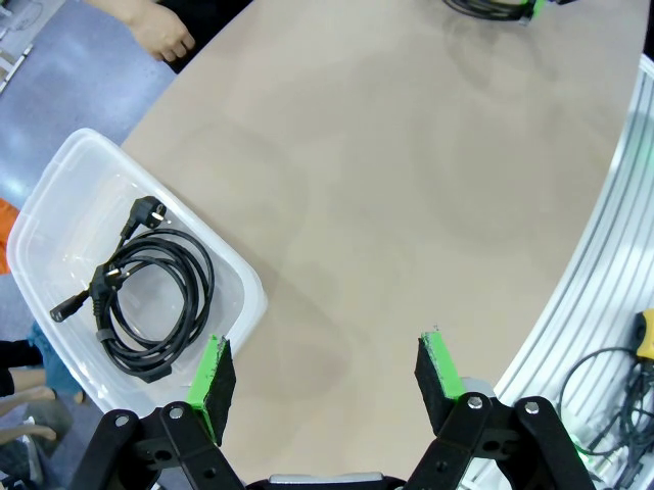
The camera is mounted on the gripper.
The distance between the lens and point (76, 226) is 44.2 cm.
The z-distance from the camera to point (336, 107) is 45.0 cm.
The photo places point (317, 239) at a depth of 42.3 cm.
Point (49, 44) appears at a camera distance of 181.3 cm.
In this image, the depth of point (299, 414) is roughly 38.9 cm.
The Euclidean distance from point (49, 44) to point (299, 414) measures 294.3 cm.
